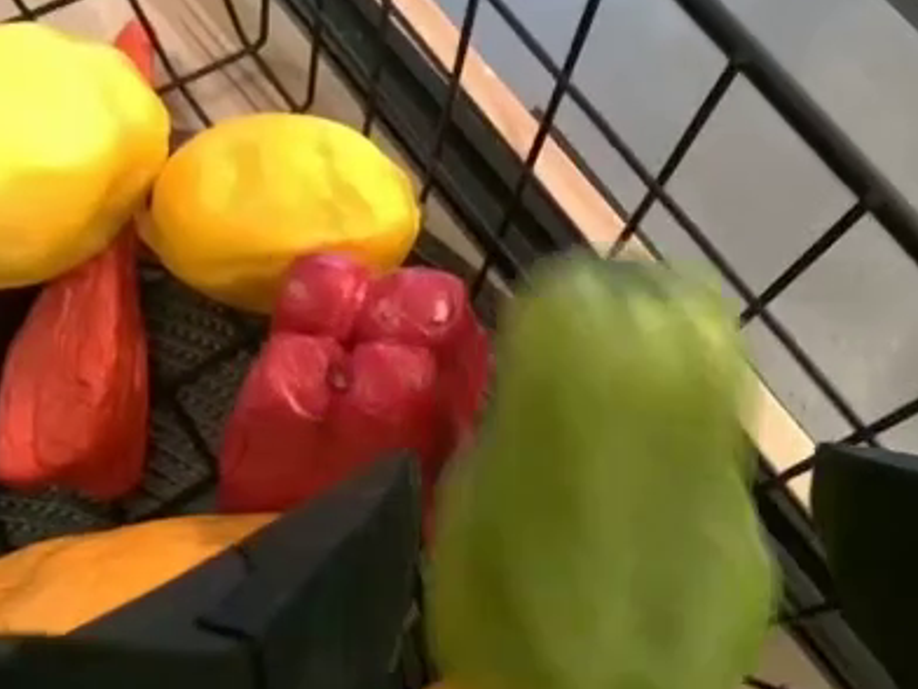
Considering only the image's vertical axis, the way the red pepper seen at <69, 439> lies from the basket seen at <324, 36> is down.
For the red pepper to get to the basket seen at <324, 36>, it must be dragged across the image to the right.
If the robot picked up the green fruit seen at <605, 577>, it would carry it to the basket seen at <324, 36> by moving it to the left in the frame.
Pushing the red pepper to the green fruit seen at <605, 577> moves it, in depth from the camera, closer
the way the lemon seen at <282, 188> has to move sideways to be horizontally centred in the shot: right.
